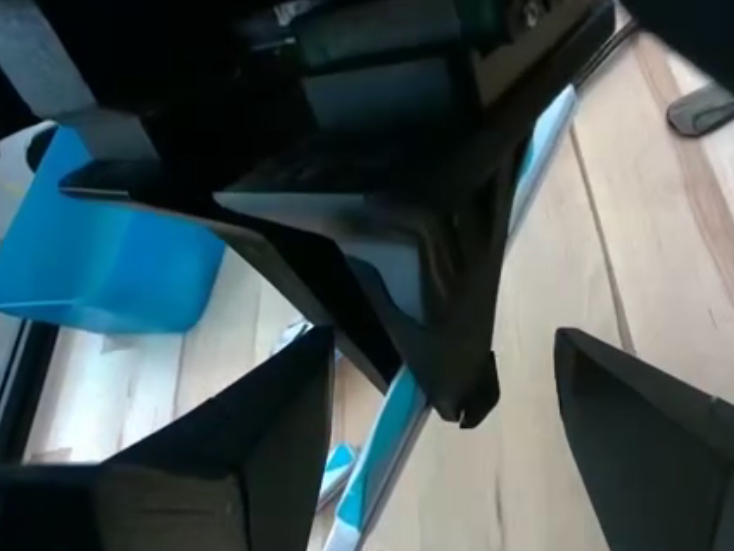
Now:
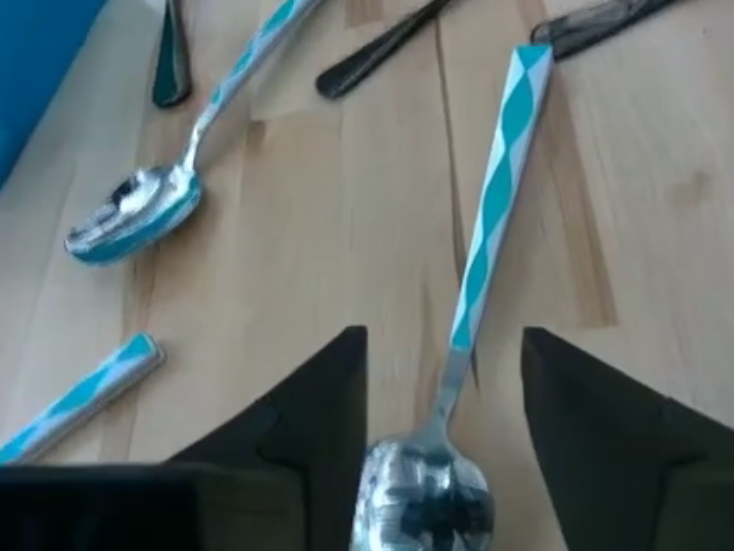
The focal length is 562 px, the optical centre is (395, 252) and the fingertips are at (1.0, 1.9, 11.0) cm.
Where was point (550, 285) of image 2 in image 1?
[731, 380]
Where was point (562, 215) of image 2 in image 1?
out of view
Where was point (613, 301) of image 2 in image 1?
out of view
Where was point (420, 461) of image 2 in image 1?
out of view
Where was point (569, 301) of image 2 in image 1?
out of view
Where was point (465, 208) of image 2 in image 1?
[627, 304]
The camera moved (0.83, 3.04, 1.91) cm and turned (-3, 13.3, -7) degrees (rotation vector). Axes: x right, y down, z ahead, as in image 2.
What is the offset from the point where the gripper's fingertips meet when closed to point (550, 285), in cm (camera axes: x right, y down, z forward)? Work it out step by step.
In image 1: (731, 380)
Lens distortion: small
Without the rotation = (731, 380) rotated by (3, -13.3, 7) degrees = (557, 367)
Shift in y = 367 - 285 = 82 px
Pixels from centre = 367 - 252 = 115 px
Depth = (focal length * move down - pixels from centre * move ahead) / shift = (562 * 3.04 - 115 * 1.91) / 82 = (1708.48 - 219.65) / 82 = 1488.83 / 82 = 18.2 cm
Right of the camera = (x - centre x) * depth / focal length = (550 - 395) * 18.2 / 562 = 5.0 cm
Down from the camera = (y - centre y) * depth / focal length = (285 - 252) * 18.2 / 562 = 1.1 cm
From the fingertips = (right, down, depth) - fingertips = (5.0, 1.1, 18.2) - (1.0, 1.9, 11.0) = (4.0, -0.8, 7.2) cm
Between the fingers? no
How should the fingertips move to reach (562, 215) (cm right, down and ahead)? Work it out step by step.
In image 1: out of view, so can't triangulate
Depth by eye ≈ 18.6 cm
Right of the camera = (x - centre x) * depth / focal length = (562 - 395) * 18.6 / 562 = 5.5 cm
Down from the camera = (y - centre y) * depth / focal length = (215 - 252) * 18.6 / 562 = -1.2 cm
From the fingertips = (right, down, depth) - fingertips = (5.5, -1.2, 18.6) - (1.0, 1.9, 11.0) = (4.5, -3.1, 7.6) cm
Between the fingers? no
